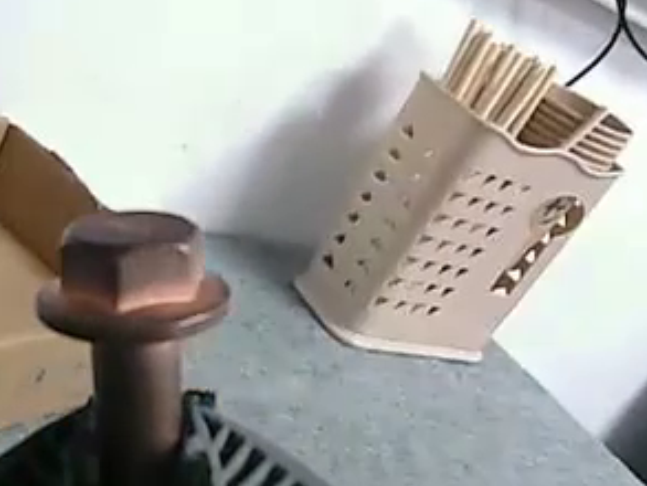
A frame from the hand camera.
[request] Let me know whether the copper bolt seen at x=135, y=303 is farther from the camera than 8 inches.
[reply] No
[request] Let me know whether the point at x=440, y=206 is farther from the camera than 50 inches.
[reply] No
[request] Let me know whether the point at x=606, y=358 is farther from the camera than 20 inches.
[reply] Yes
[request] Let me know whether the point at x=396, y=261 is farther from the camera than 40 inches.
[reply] No
